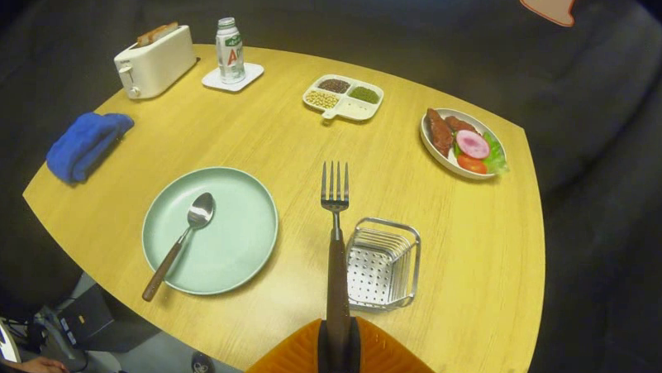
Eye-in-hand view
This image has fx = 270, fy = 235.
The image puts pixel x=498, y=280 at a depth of 34.0 cm.
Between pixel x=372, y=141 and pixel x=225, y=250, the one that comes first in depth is pixel x=225, y=250.
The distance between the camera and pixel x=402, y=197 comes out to 42.1 cm.
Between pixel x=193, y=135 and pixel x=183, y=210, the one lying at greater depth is pixel x=193, y=135.
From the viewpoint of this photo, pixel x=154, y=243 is 32.7 cm away.
